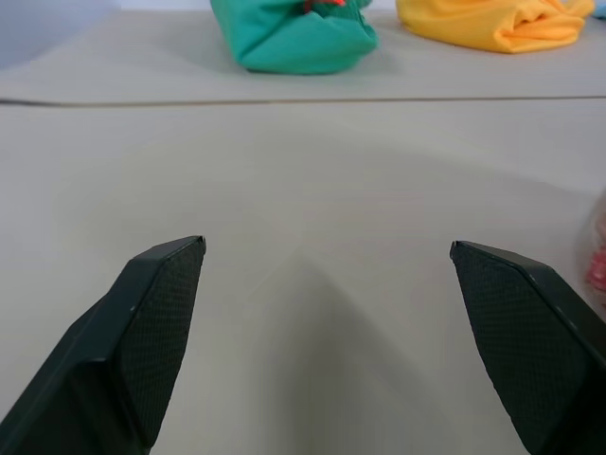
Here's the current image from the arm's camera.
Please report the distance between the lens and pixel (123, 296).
65 mm
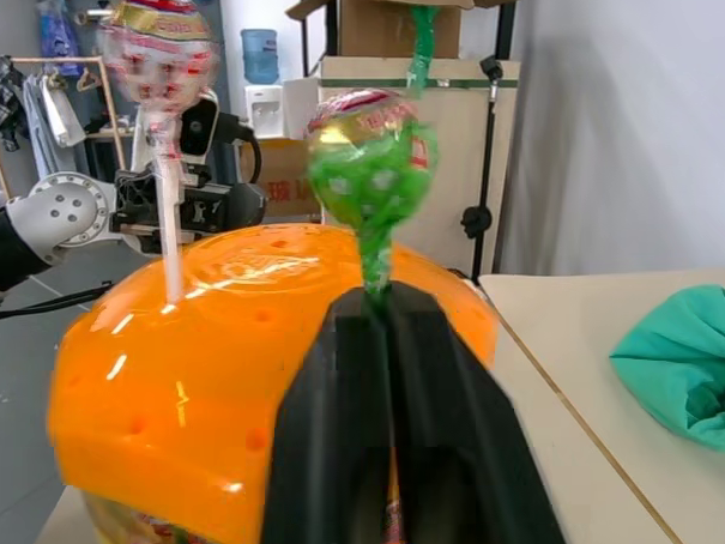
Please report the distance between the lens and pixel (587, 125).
1002 mm
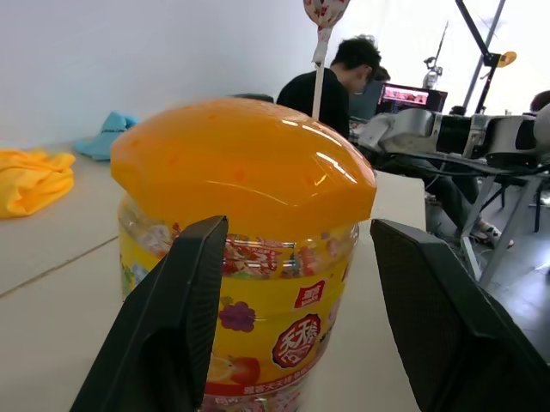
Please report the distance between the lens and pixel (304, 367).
170 mm
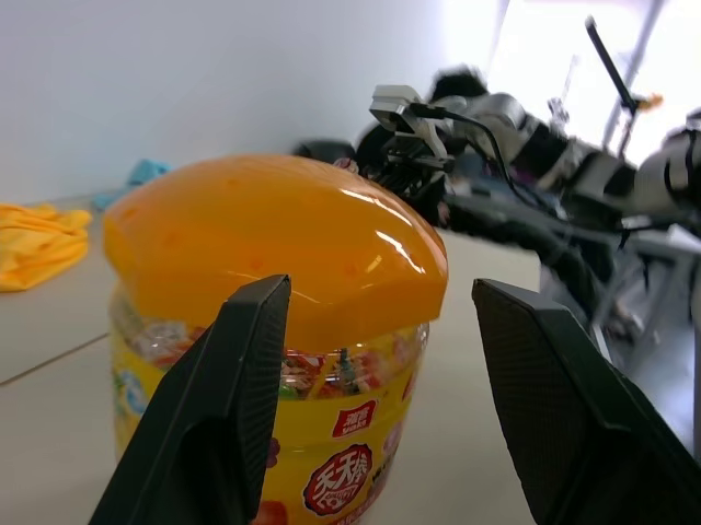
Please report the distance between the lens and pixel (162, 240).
134 mm
